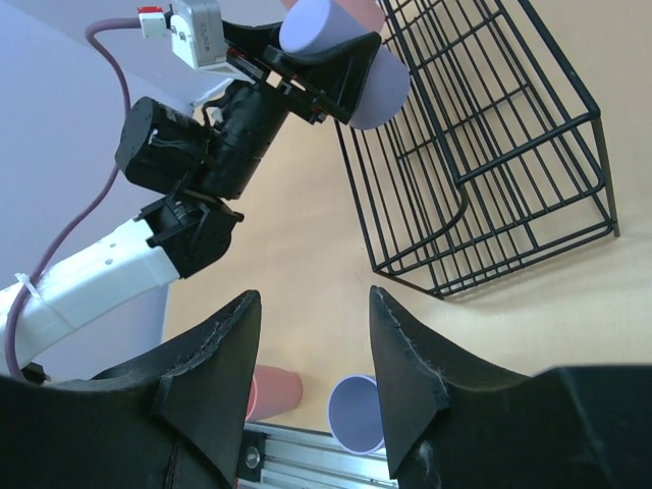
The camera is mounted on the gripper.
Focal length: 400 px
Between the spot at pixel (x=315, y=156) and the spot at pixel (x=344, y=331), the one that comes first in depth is the spot at pixel (x=344, y=331).
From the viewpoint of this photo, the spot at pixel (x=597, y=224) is 39 centimeters away.
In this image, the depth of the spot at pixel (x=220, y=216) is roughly 38 centimeters.
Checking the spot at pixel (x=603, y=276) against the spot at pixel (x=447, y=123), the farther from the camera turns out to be the spot at pixel (x=447, y=123).
